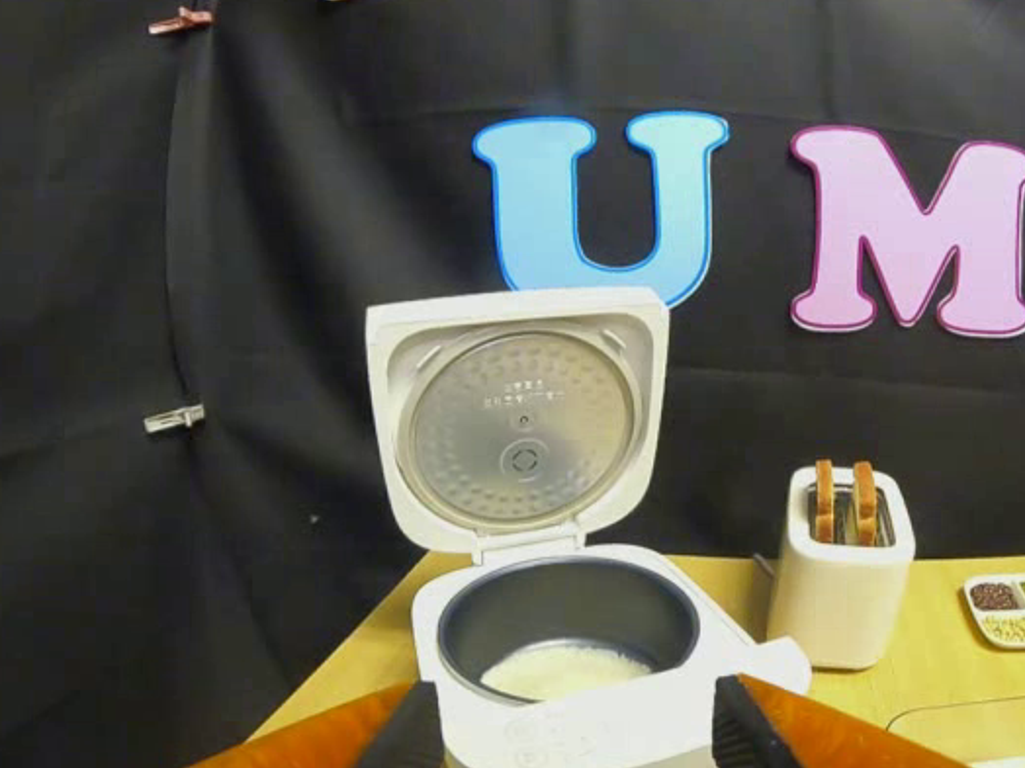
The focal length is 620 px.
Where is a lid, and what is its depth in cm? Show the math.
Position in the image: (517, 370)
Opposite edges: (376, 431), (658, 413)
Span in the image = √((658 - 376)² + (431 - 413)²) = 283 px
Physical span ≈ 23.6 cm
Distance = focal length × physical span / span in the image = 620 × 23.6 / 283 = 51.7 cm
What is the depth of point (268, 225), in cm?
81.8
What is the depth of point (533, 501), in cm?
55.1
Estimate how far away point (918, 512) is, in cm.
80.4
